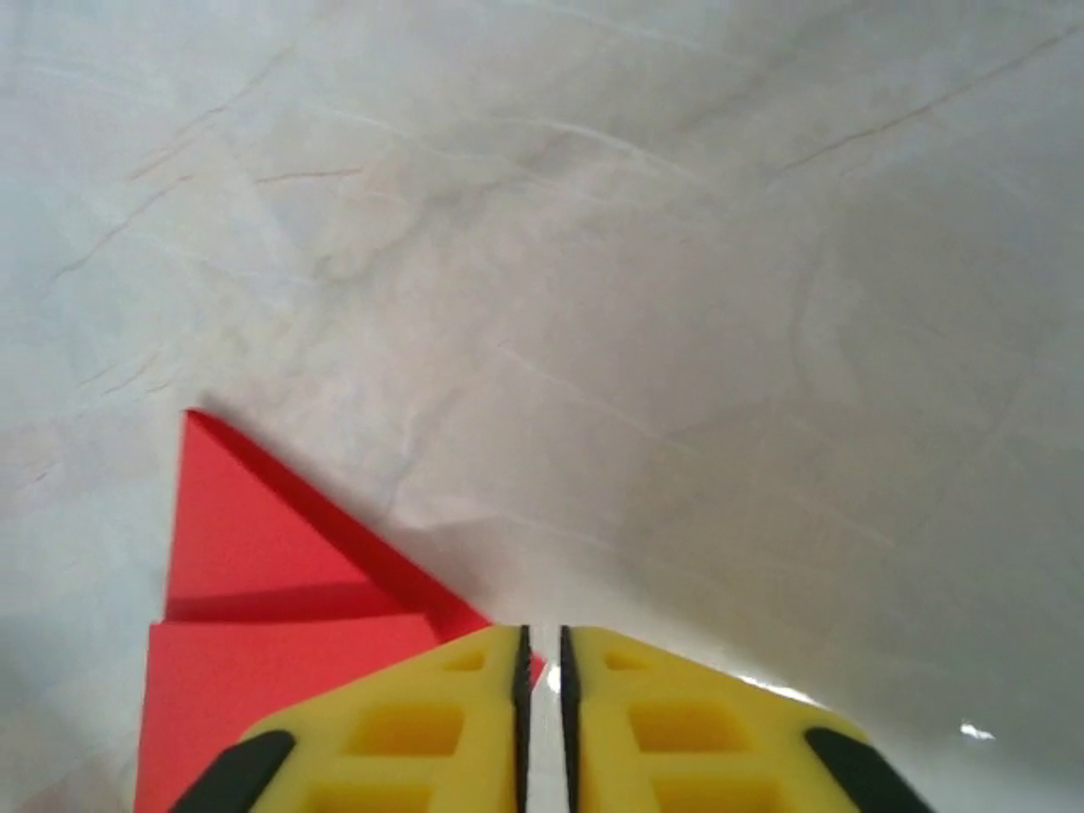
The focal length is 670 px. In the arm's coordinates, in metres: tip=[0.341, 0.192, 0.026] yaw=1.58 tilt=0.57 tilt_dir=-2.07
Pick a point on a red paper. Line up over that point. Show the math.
Red paper: at (215, 676)
Spot straight below the gripper: (593, 610)
Offset right in the image ≈ -0.102 m
Offset up in the image ≈ -0.044 m
Image right, in the arm's axes = (cos(yaw), sin(yaw)) = (cos(1.58), sin(1.58)) = (-0.009, 1.000)
Image up, in the arm's axes = (-sin(yaw), cos(yaw)) = (-1.000, -0.009)
Move = offset right × image right + offset up × image up = -0.102 × (-0.009, 1.000) + (-0.044) × (-1.000, -0.009) = (0.045, -0.102) m
Goal = tip + move = (0.341, 0.192) + (0.045, -0.102) = (0.386, 0.090) m
Distance to move = √(0.045² + (-0.102)²) = 0.111 m
Lined up to begin with (within 0.02 m)? 0.111 ≥ 0.02, so no
